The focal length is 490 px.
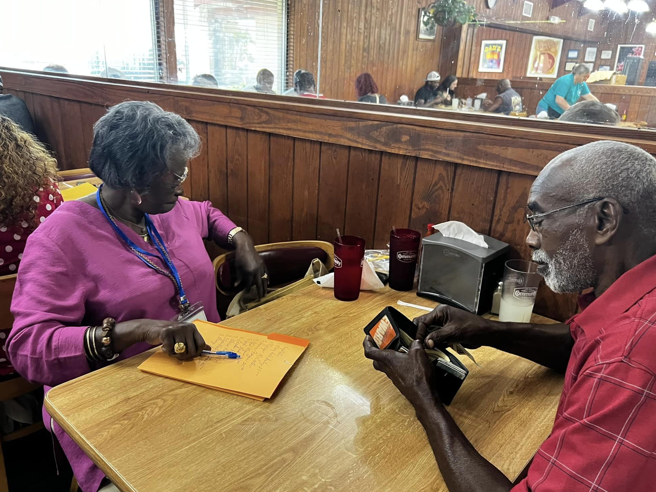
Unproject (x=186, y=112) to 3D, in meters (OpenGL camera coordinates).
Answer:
(-0.76, 0.72, -2.66)

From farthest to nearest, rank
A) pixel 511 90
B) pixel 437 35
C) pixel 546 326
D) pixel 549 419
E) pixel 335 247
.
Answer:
1. pixel 437 35
2. pixel 511 90
3. pixel 335 247
4. pixel 546 326
5. pixel 549 419

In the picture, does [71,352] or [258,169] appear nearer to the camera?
[71,352]

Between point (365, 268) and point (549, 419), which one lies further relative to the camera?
point (365, 268)

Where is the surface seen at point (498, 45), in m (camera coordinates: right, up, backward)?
(0.90, 1.06, -2.61)

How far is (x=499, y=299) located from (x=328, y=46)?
2.01 meters

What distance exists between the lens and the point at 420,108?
183 cm

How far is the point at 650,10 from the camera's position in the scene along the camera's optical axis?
5.19 feet

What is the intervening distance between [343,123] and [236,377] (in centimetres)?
119

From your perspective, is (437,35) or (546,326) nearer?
(546,326)

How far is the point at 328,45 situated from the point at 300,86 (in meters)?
0.60

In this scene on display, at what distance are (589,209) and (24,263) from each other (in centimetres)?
128

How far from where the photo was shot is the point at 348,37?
11.7 ft

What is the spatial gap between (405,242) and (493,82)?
138cm

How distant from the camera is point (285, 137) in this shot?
7.29 feet

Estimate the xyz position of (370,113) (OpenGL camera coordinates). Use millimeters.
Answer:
(164, 509, -1897)

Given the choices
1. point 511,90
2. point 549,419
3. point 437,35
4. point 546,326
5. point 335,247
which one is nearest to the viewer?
point 549,419

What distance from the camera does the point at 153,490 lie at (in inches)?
31.6

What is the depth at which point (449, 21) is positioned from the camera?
9.06 ft

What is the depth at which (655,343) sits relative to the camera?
71 cm

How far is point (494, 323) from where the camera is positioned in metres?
1.25

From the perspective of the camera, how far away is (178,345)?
116 centimetres

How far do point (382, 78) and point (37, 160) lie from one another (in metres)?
2.65
